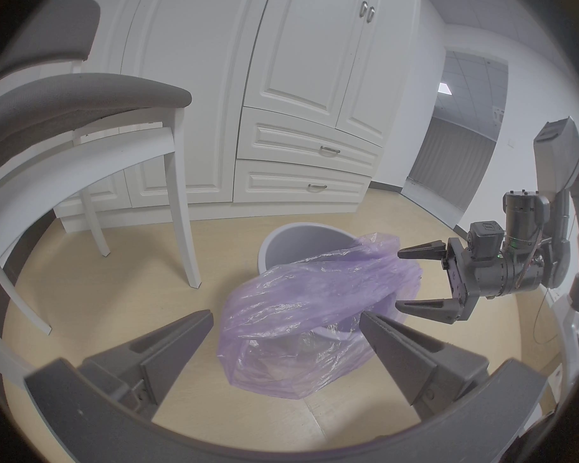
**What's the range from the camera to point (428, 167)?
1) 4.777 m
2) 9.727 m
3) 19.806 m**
1

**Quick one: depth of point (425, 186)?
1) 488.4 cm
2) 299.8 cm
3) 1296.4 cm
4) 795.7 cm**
1

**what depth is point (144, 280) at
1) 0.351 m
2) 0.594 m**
1

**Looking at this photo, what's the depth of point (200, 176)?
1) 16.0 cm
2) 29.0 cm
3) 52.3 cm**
3

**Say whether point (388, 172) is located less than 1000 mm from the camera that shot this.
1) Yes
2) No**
2

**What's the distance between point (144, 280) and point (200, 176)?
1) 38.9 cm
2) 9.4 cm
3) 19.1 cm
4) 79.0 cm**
1

